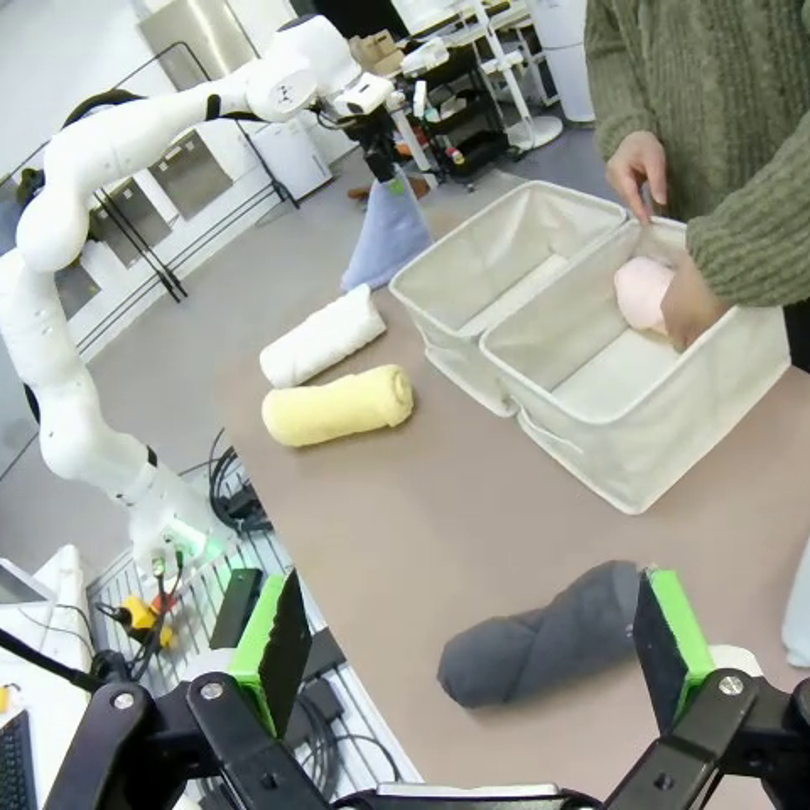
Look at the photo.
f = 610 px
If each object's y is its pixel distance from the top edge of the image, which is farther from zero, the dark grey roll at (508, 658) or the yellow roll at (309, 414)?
the dark grey roll
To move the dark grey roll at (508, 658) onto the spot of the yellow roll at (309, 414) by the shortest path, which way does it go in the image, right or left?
left
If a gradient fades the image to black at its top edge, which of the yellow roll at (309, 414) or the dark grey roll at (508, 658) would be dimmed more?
the yellow roll
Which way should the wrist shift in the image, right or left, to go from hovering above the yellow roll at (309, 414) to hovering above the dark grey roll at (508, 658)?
right
